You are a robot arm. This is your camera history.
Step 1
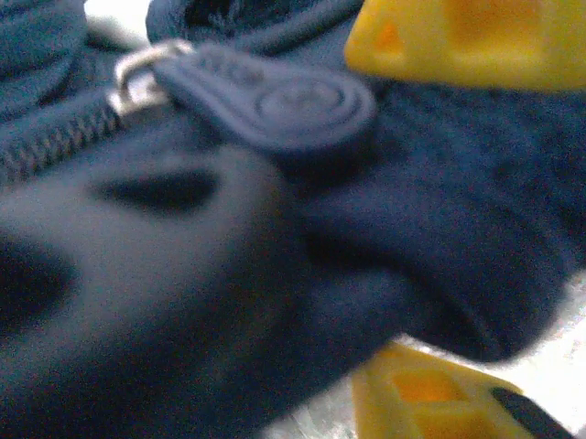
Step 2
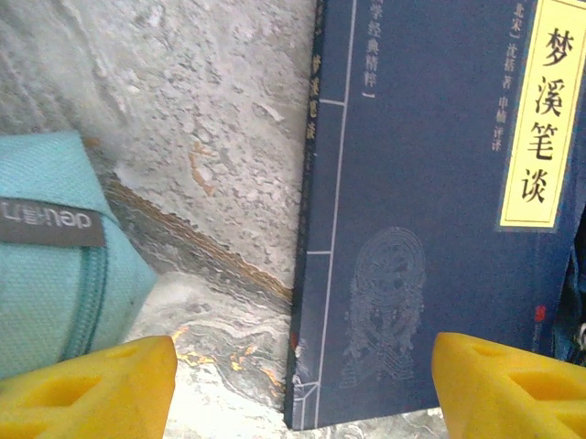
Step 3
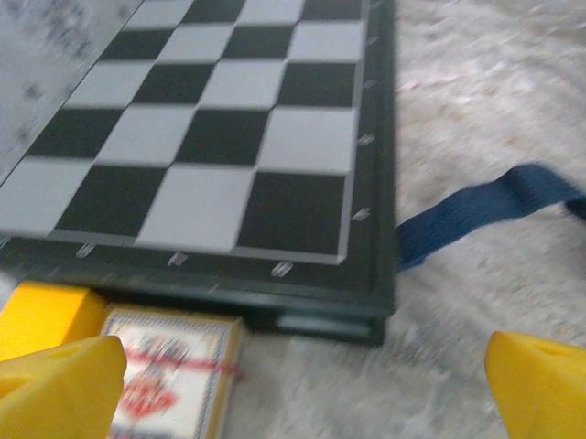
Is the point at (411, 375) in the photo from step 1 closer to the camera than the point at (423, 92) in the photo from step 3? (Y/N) Y
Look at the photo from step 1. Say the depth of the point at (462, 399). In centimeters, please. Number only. 6.1
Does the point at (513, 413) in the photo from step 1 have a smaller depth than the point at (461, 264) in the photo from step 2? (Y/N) Y
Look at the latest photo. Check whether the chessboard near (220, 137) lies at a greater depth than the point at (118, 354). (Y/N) Y
